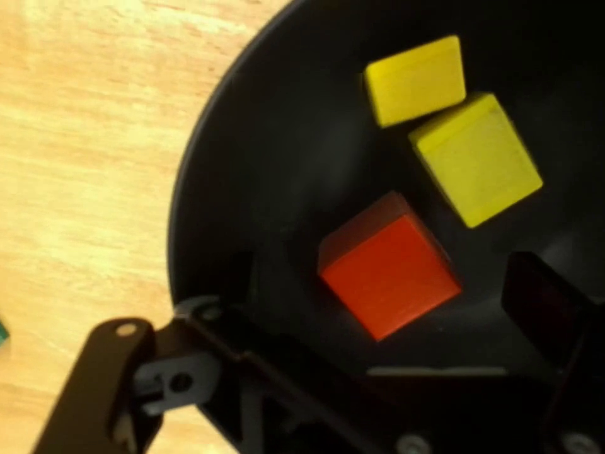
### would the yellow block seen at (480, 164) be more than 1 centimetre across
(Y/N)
Y

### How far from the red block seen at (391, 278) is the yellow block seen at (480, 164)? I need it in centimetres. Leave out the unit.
4.6

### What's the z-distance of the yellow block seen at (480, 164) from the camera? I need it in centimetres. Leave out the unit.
14.6

